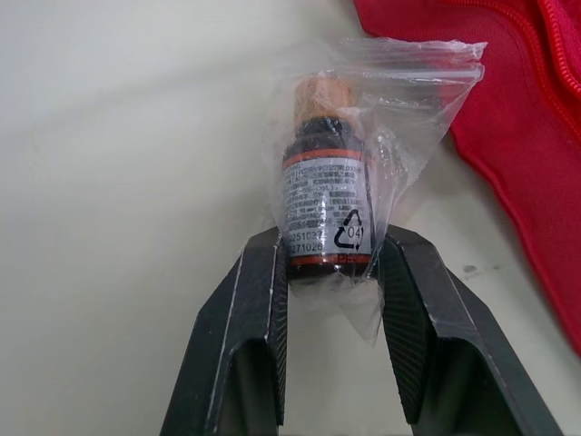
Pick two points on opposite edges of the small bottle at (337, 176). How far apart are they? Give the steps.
Physical size ≈ 2.1 cm
Endpoints: (284, 178), (369, 176)
Apparent size = √((369 - 284)² + (178 - 176)²) = 85 px
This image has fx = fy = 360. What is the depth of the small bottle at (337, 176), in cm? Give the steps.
Distance = focal length · physical size / apparent size = 360 · 2.1 / 85 = 8.9 cm
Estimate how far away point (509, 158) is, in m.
0.117
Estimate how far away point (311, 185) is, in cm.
8.5
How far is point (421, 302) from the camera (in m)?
0.062
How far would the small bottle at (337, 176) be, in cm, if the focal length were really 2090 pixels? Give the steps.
Distance = focal length · physical size / apparent size = 2090 · 2.1 / 85 = 51.6 cm
